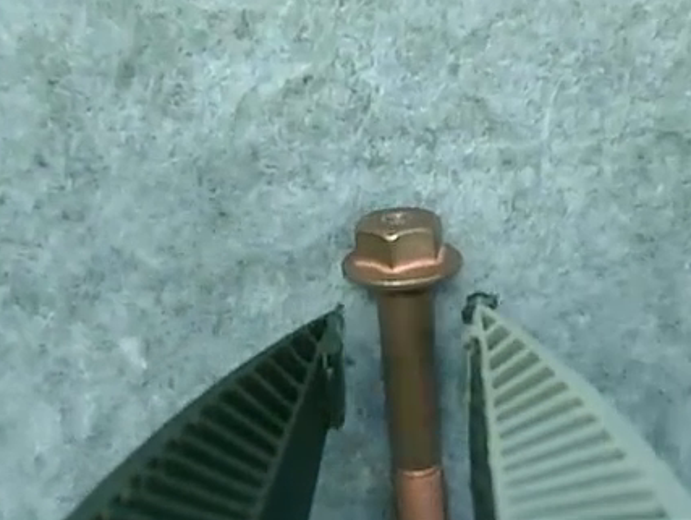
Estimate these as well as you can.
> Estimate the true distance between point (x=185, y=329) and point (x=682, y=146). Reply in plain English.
My estimate is 0.097m.
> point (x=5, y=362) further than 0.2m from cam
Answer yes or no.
No
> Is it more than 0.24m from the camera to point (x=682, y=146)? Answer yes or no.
No
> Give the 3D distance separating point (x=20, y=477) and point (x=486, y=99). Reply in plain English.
roughly 0.112m
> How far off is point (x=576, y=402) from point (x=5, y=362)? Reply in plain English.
The distance is about 0.101m.
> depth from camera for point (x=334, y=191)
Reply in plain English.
Around 0.131m.
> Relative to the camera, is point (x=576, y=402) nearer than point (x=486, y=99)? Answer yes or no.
Yes
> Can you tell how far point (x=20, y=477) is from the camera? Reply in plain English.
It's 0.143m away.
